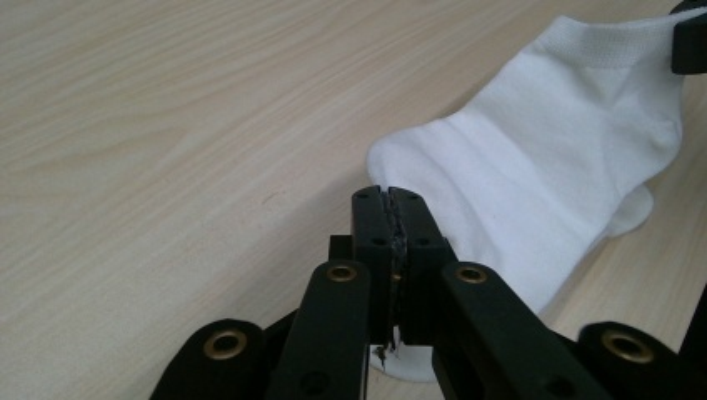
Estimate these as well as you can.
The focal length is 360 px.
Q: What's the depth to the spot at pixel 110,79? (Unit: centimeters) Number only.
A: 19.3
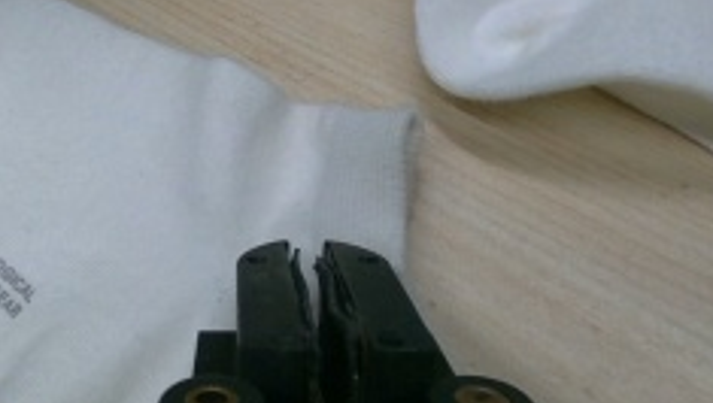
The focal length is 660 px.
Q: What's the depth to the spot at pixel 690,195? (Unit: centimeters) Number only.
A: 12.3
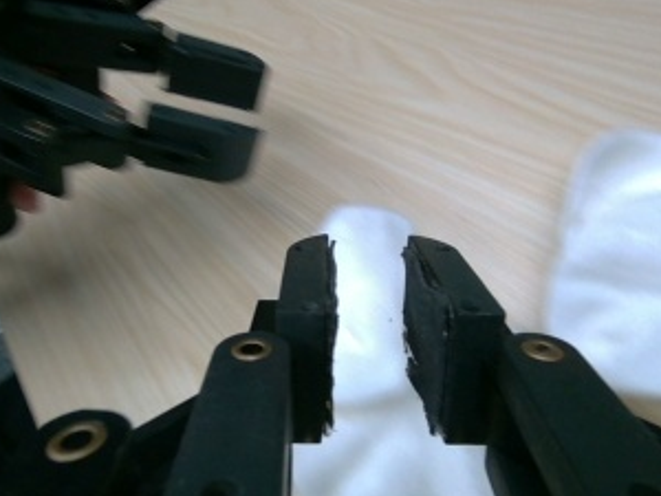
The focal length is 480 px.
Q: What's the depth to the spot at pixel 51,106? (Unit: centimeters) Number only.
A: 14.5
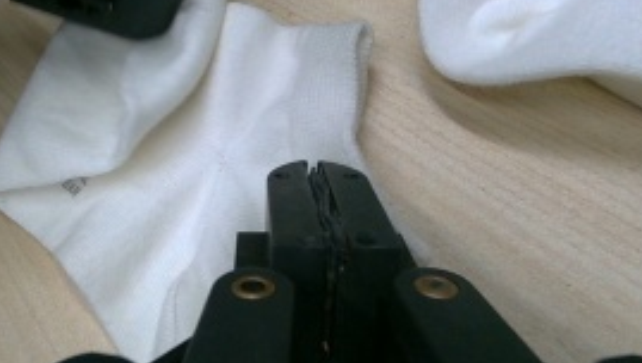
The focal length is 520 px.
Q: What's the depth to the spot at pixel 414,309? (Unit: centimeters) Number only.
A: 6.3
